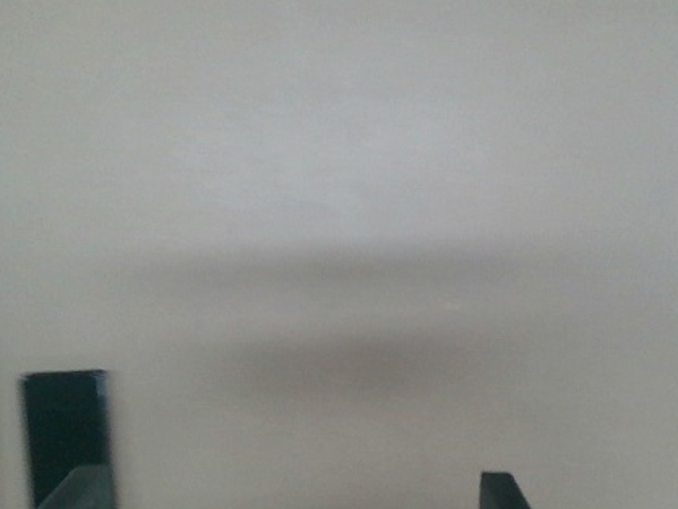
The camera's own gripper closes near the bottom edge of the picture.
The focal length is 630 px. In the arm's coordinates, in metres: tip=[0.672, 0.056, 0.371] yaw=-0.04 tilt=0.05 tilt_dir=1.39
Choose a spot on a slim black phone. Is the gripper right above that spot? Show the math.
Slim black phone: pixel (67, 401)
Where the gripper would land: (323, 300)
Offset right in the image ≈ -0.220 m
Offset up in the image ≈ -0.084 m
Image right, in the arm's axes = (cos(yaw), sin(yaw)) = (cos(-0.04), sin(-0.04)) = (0.999, -0.040)
Image up, in the arm's axes = (-sin(yaw), cos(yaw)) = (0.040, 0.999)
Move = offset right · image right + offset up · image up = -0.220 · (0.999, -0.040) + (-0.084) · (0.040, 0.999) = (-0.223, -0.075) m
Goal = tip + move = (0.672, 0.056) + (-0.223, -0.075) = (0.449, -0.019) m
Distance to move = √((-0.223)² + (-0.075)²) = 0.235 m
Lined up (within 0.02 m)? 0.235 ≥ 0.02, so no
